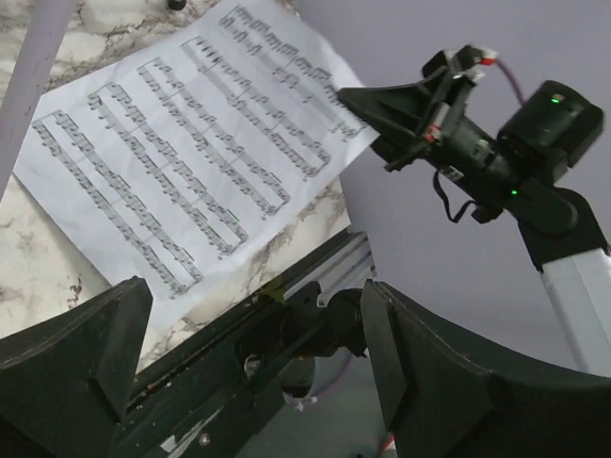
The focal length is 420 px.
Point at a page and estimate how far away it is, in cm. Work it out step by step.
Position in the image: (171, 160)
Opposite edges: (72, 242), (314, 31)
Span in the image = sqrt((314 - 72)**2 + (242 - 31)**2) = 321 px
Real span ~ 31.2 cm
Distance = focal length * real span / span in the image = 420 * 31.2 / 321 = 40.8 cm
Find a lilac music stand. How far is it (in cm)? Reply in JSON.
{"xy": [54, 7], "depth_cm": 17.2}
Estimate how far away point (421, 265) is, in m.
0.755
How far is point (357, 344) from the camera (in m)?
0.465
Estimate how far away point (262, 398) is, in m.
0.507
